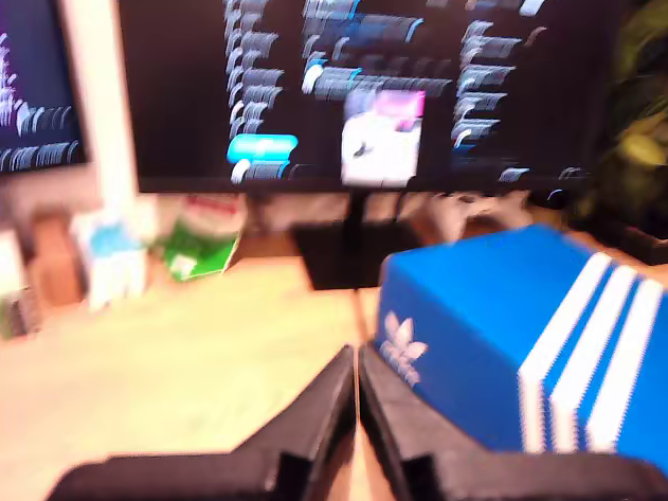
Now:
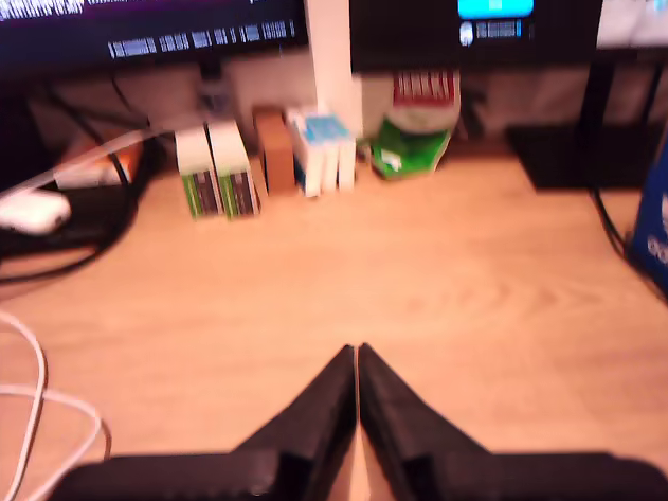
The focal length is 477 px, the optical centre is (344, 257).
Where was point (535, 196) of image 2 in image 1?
[310, 296]
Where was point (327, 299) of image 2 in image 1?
[111, 428]
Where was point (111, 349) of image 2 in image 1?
out of view
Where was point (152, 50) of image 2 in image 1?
out of view
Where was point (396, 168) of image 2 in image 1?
[186, 275]
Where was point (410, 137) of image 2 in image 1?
[201, 240]
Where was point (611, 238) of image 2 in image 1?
[363, 335]
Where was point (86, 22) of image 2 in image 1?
out of view
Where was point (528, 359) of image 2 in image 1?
hidden
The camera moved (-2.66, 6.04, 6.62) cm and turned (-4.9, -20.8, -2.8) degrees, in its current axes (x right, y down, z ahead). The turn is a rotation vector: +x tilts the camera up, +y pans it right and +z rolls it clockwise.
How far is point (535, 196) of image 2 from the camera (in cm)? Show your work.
Same point in image 1: (310, 296)
Lens distortion: small
With the camera's turn undone = (310, 296) rotated by (4.9, 20.8, 2.8) degrees = (486, 258)
Parallax in y = 258 − 196 = 62 px
Pixels from centre = 258 − 257 = 1 px
Depth = (focal length × move down − pixels from centre × move ahead) ÷ parallax = (477 × 6.04 − 1 × 6.62) ÷ 62 = (2881.08 − 6.62) ÷ 62 = 2874.46 ÷ 62 = 46.4 cm
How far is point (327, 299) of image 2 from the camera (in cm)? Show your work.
Same point in image 1: (111, 428)
Lens distortion: small
With the camera's turn undone = (111, 428) rotated by (4.9, 20.8, 2.8) degrees = (297, 362)
Parallax in y = 362 − 299 = 63 px
Pixels from centre = 362 − 257 = 105 px
Depth = (focal length × move down − pixels from centre × move ahead) ÷ parallax = (477 × 6.04 − 105 × 6.62) ÷ 63 = (2881.08 − 695.1) ÷ 63 = 2185.98 ÷ 63 = 34.7 cm
